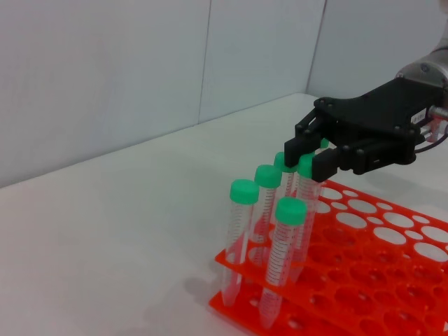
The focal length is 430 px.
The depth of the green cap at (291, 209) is 11.3 inches.
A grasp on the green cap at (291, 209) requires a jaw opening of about 0.8 inches.
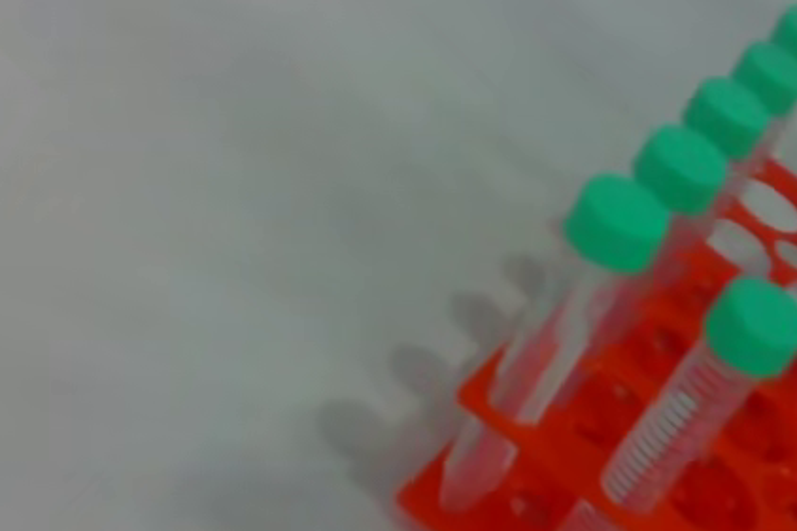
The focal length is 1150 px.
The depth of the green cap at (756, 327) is 9.5 inches.
